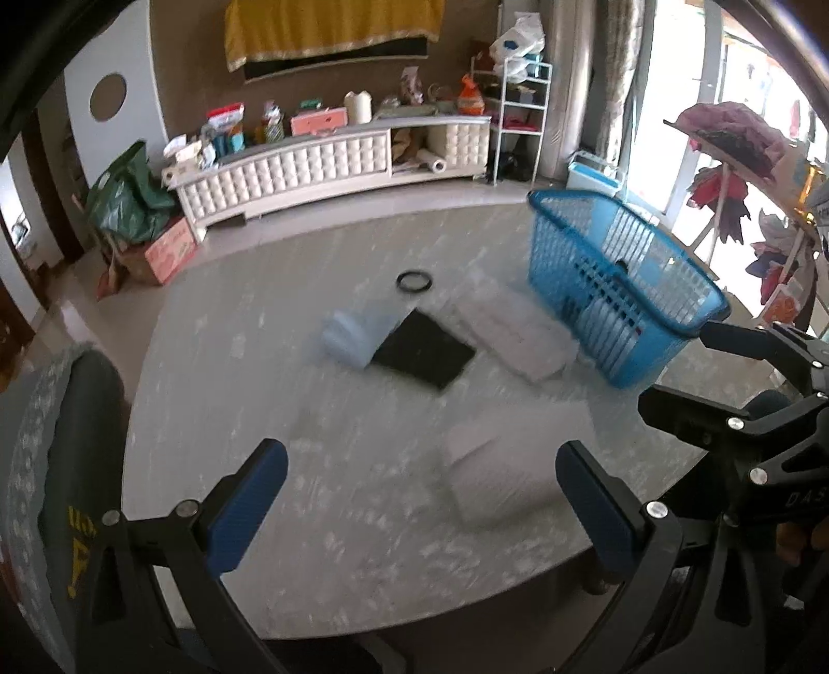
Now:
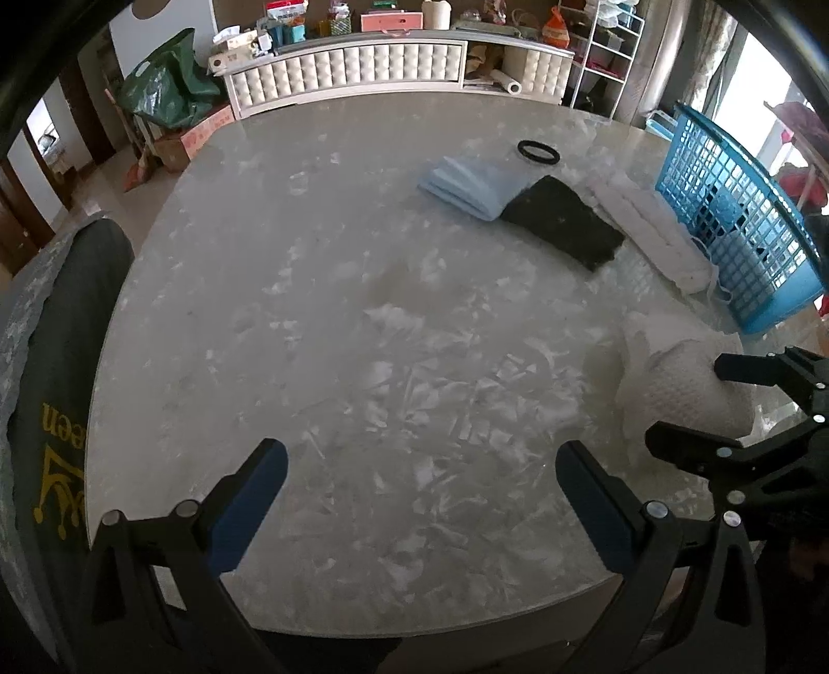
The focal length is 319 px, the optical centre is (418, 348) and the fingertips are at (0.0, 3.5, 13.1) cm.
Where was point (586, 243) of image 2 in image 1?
[438, 367]
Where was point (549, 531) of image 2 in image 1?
[411, 570]
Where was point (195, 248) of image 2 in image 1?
[175, 403]
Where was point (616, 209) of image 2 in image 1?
[475, 321]
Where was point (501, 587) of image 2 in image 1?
[387, 605]
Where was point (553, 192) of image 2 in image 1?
[415, 327]
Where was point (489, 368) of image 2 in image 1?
[363, 474]
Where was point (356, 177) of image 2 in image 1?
[275, 341]
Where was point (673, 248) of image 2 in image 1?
[526, 342]
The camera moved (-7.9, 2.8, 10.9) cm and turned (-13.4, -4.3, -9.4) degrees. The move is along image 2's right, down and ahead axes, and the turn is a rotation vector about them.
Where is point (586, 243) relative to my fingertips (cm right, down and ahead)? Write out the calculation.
Match in image 1: (438, 367)
Lens distortion: too large to triangulate
Depth by eye ≈ 20.7 cm
Right of the camera ≈ 12.7 cm
Down from the camera ≈ -7.9 cm
From the fingertips = (right, down, depth) − fingertips = (12.7, -7.9, 20.7) − (0.0, 3.5, 13.1) = (12.7, -11.4, 7.6) cm
Between the fingers? no
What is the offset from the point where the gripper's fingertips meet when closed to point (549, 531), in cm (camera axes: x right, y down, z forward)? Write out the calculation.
Match in image 1: (411, 570)
Lens distortion: too large to triangulate
Depth by eye ≈ 13.1 cm
Right of the camera ≈ 6.6 cm
Down from the camera ≈ 9.2 cm
From the fingertips = (right, down, depth) − fingertips = (6.6, 9.2, 13.1) − (0.0, 3.5, 13.1) = (6.6, 5.7, 0.0) cm
Between the fingers? no
